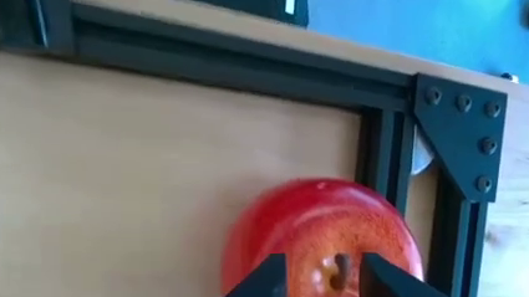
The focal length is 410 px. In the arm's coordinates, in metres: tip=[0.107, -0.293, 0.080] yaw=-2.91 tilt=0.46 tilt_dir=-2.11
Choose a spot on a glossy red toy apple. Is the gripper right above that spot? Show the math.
Glossy red toy apple: pixel (320, 220)
Spot straight below the gripper: (237, 241)
Offset right in the picture: about 0.016 m
Offset up in the picture: about 0.014 m
Picture right, in the arm's axes = (cos(yaw), sin(yaw)) = (cos(-2.91), sin(-2.91)) = (-0.973, -0.230)
Picture up, in the arm's axes = (-sin(yaw), cos(yaw)) = (0.230, -0.973)
Move = offset right * picture right + offset up * picture up = 0.016 * (-0.973, -0.230) + 0.014 * (0.230, -0.973) = (-0.012, -0.017) m
New position = tip + move = (0.107, -0.293) + (-0.012, -0.017) = (0.095, -0.310) m
Distance to move = sqrt((-0.012)^2 + (-0.017)^2) = 0.021 m
Lined up (within 0.02 m)? 0.021 >= 0.02, so no
